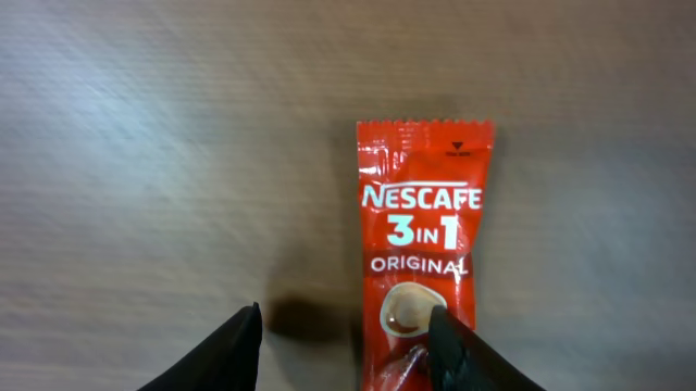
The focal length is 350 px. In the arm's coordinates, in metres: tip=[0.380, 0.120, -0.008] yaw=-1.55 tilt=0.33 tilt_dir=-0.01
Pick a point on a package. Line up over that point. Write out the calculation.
Package: at (424, 159)
Where the gripper would land: (343, 314)
Gap right in the image ≈ 0.019 m
Gap up in the image ≈ 0.045 m
Image right, in the arm's axes = (cos(yaw), sin(yaw)) = (cos(-1.55), sin(-1.55)) = (0.021, -1.000)
Image up, in the arm's axes = (-sin(yaw), cos(yaw)) = (1.000, 0.021)
Move = gap right * image right + gap up * image up = 0.019 * (0.021, -1.000) + 0.045 * (1.000, 0.021) = (0.045, -0.018) m
New position = tip + move = (0.380, 0.120) + (0.045, -0.018) = (0.425, 0.102) m
Distance to move = sqrt(0.045^2 + (-0.018)^2) = 0.048 m
Lined up before the move (within 0.02 m)? 0.048 >= 0.02, so no
